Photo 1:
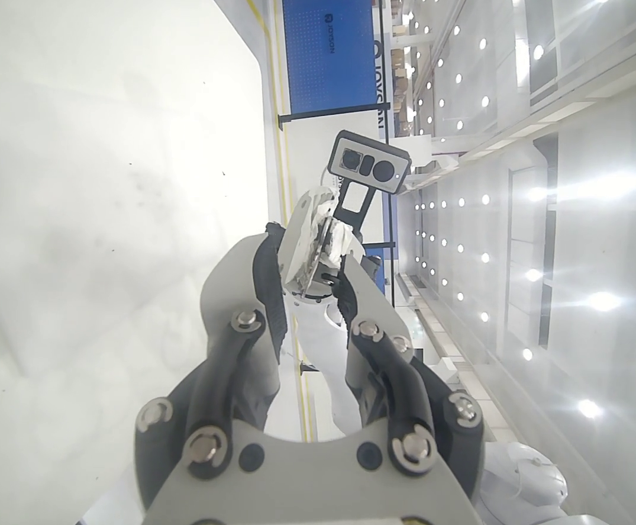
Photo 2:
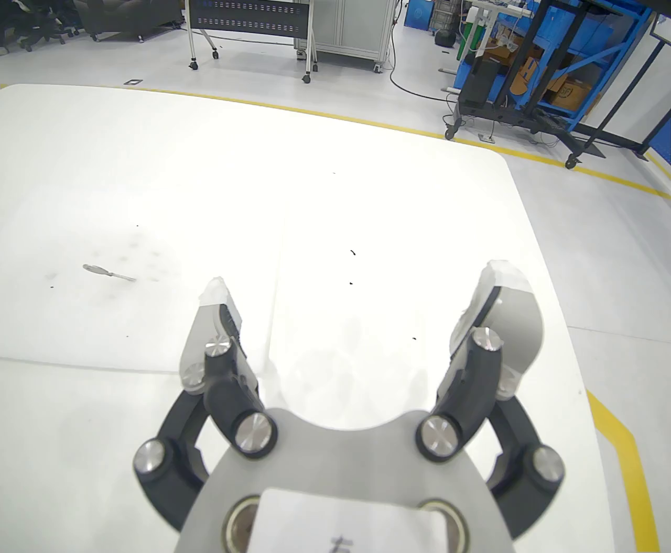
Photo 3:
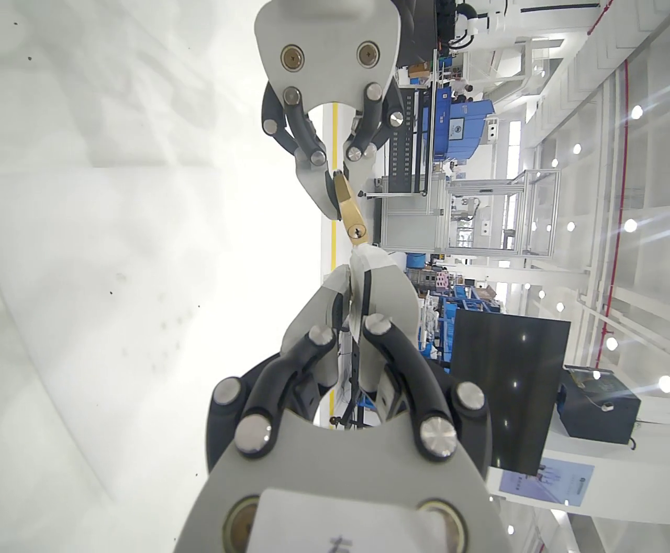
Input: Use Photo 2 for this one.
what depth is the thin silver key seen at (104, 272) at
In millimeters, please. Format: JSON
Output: {"value_mm": 223}
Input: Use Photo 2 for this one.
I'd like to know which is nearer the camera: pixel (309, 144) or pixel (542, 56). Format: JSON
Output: {"value": "pixel (309, 144)"}
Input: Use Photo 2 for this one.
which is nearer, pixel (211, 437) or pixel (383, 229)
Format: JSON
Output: {"value": "pixel (211, 437)"}
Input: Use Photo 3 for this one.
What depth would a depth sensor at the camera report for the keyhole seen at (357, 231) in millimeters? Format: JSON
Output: {"value_mm": 152}
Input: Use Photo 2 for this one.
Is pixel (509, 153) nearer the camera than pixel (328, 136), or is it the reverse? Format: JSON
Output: {"value": "pixel (328, 136)"}
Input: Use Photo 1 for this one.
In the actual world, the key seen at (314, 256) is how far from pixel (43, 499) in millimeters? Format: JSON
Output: {"value_mm": 279}
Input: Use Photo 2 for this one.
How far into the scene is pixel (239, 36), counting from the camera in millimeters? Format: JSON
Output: {"value_mm": 2815}
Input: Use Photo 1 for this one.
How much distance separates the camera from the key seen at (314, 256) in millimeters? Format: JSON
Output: {"value_mm": 131}
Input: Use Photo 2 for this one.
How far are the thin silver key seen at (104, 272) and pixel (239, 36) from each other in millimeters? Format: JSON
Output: {"value_mm": 3880}
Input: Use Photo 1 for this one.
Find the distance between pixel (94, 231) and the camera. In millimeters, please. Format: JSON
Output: {"value_mm": 242}
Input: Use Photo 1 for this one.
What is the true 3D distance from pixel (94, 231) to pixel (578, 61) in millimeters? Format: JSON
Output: {"value_mm": 5354}
